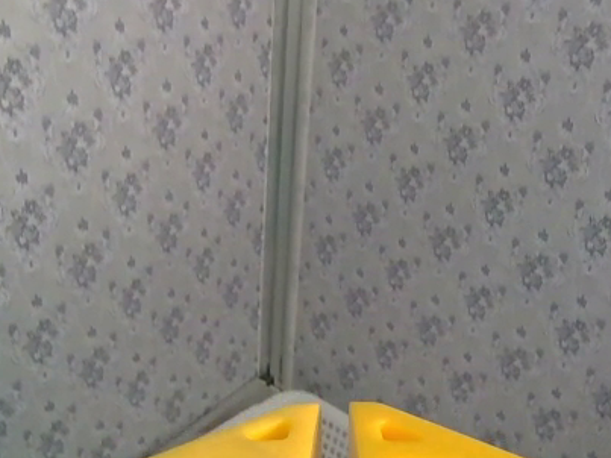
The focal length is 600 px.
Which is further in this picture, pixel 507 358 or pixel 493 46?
pixel 507 358

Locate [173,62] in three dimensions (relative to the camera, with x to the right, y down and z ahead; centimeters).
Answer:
(-14.4, -18.2, 65.2)

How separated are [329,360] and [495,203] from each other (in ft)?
1.237

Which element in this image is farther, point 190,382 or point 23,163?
point 190,382

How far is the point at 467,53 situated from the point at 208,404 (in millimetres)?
604

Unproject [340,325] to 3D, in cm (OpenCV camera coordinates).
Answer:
(5.3, 14.3, 89.3)

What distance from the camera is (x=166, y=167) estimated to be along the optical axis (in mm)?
688

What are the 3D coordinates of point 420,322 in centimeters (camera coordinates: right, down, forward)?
(15.7, 12.6, 80.8)

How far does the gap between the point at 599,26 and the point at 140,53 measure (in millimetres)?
466

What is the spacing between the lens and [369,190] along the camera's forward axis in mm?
795

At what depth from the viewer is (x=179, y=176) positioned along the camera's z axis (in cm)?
70.8

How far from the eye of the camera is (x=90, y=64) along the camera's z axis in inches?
22.38

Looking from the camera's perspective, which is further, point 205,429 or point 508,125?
point 205,429

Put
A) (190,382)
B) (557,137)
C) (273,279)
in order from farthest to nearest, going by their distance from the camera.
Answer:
1. (273,279)
2. (190,382)
3. (557,137)

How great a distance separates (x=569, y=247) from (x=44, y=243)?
0.556 m

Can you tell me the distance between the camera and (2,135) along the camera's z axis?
520 millimetres

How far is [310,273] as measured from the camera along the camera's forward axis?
89.9 cm

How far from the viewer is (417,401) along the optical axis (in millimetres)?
850

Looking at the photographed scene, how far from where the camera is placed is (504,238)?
70.3cm

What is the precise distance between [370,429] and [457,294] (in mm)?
710

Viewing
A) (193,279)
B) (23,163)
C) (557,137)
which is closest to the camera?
(23,163)

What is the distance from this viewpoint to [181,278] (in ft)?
2.497

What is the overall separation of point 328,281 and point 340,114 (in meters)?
0.249
